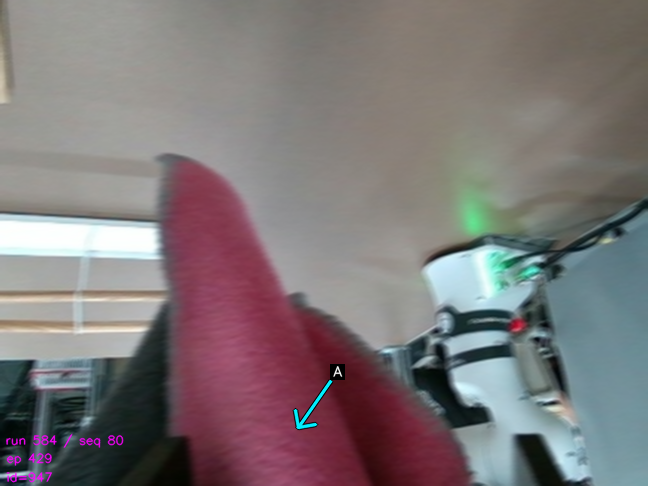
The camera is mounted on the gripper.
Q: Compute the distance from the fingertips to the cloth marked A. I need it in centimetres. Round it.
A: 2 centimeters
